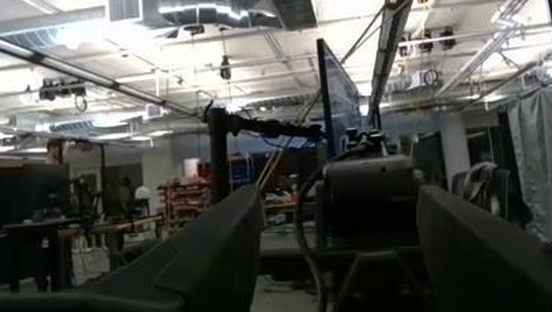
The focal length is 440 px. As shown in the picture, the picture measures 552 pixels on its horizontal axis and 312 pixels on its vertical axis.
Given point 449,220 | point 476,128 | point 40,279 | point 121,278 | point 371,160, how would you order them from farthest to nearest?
point 476,128
point 40,279
point 371,160
point 449,220
point 121,278

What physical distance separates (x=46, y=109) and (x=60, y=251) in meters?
2.337

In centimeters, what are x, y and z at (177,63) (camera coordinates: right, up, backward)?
(-115.9, 110.1, -522.8)

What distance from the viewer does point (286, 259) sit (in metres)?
1.175

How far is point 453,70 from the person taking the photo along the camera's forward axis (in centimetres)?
513.1

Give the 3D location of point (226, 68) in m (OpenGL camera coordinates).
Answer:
(-0.588, 1.051, -5.282)

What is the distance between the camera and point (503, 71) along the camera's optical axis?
5066 mm

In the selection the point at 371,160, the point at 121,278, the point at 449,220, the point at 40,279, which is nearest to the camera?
the point at 121,278

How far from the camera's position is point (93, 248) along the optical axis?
4.579 metres

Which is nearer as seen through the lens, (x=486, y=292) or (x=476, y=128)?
(x=486, y=292)

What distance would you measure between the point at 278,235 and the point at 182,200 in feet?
12.445

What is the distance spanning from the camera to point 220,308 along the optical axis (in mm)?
73

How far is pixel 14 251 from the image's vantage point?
368.1 centimetres

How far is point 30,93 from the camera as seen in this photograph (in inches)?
208.79

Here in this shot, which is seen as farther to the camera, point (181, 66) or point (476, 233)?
point (181, 66)

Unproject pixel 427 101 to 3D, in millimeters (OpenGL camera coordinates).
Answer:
(1817, 652, -5142)

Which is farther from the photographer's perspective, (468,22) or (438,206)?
(468,22)

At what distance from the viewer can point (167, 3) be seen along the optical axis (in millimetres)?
3436

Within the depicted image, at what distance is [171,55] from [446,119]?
130.47 inches

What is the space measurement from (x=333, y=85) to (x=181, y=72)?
440.6 cm

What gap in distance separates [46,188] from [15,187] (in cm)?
25.4

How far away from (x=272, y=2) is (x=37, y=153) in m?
3.661

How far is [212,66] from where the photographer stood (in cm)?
540.5
